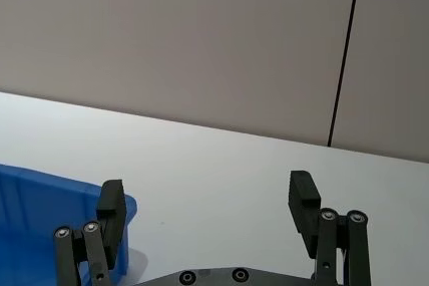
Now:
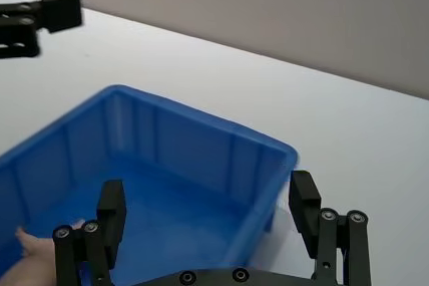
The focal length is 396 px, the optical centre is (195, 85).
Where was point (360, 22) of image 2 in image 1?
[213, 79]
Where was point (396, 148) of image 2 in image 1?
[246, 183]
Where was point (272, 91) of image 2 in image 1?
[144, 148]
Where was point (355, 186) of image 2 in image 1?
[207, 222]
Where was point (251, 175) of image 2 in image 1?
hidden
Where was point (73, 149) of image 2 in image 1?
out of view
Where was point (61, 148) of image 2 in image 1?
out of view
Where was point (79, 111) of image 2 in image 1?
out of view
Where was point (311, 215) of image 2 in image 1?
on the gripper
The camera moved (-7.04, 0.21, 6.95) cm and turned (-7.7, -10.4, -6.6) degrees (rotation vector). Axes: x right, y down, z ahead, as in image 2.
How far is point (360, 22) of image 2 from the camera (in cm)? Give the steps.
Same point in image 1: (213, 79)
Lens distortion: small
Corrected for the turn = (213, 79) rotated by (7.7, 10.4, 6.6) degrees = (291, 31)
Parallax in x = 291 − 360 = -69 px
Pixels from centre = 291 − 195 = 96 px
Depth = (focal length × move right − pixels from centre × move ahead) / parallax = (396 × (-7.04) − 96 × 6.95) / (-69) = (-2787.84 − 667.2) / (-69) = -3455.04 / (-69) = 50.1 cm
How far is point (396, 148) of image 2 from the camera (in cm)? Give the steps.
Same point in image 1: (246, 183)
Lens distortion: small
Corrected for the turn = (246, 183) rotated by (7.7, 10.4, 6.6) degrees = (310, 140)
Parallax in x = 310 − 396 = -86 px
Pixels from centre = 310 − 195 = 115 px
Depth = (focal length × move right − pixels from centre × move ahead) / parallax = (396 × (-7.04) − 115 × 6.95) / (-86) = (-2787.84 − 799.25) / (-86) = -3587.09 / (-86) = 41.7 cm
